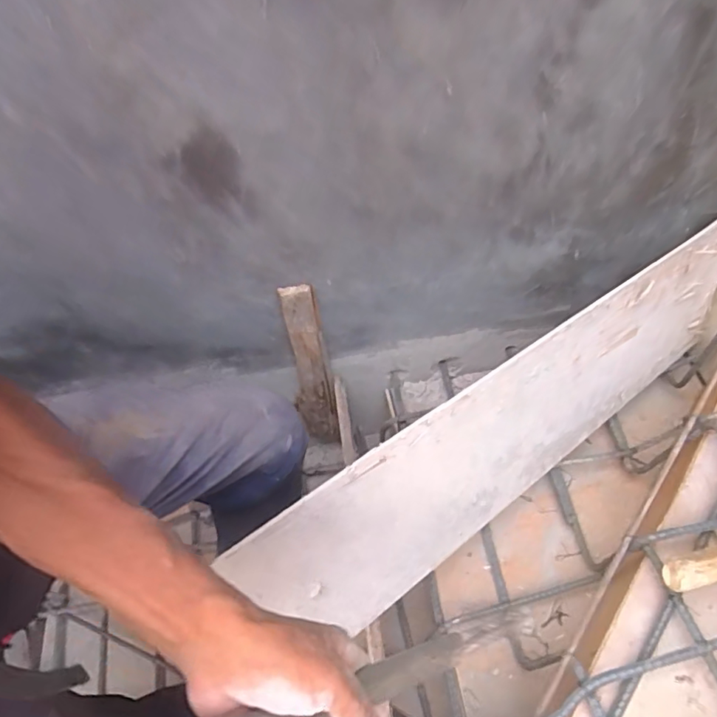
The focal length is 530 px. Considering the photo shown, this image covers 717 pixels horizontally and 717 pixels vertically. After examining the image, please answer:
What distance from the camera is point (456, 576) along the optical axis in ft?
2.719

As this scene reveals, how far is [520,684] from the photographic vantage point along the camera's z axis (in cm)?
74.3

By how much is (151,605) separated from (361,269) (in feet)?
1.782

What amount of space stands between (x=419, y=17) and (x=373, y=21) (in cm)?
4.5

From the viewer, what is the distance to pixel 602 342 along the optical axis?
2.427ft

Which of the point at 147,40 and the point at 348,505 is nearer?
the point at 147,40

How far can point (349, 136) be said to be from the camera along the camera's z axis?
2.065 feet

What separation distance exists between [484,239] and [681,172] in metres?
0.274

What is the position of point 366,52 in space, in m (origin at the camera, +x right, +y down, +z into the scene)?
(0.009, -0.314, 0.561)

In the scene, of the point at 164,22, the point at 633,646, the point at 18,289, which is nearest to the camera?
the point at 164,22

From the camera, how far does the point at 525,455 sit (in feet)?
2.531

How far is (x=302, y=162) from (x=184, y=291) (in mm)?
253

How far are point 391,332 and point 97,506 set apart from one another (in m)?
0.641

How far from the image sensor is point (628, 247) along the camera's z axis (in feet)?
2.687

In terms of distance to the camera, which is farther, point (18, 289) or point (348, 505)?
point (18, 289)

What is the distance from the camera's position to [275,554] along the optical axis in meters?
0.567

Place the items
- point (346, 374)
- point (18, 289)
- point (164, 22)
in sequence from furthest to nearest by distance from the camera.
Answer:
point (346, 374) → point (18, 289) → point (164, 22)

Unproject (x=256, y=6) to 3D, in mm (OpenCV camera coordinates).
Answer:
(-93, -325, 510)

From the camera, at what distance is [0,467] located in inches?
12.84

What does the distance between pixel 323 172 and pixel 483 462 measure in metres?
0.429

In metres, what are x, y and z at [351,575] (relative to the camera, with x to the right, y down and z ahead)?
(-0.008, 0.270, 0.650)

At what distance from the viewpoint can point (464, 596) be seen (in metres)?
0.815

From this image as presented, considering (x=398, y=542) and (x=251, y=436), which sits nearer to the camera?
(x=251, y=436)
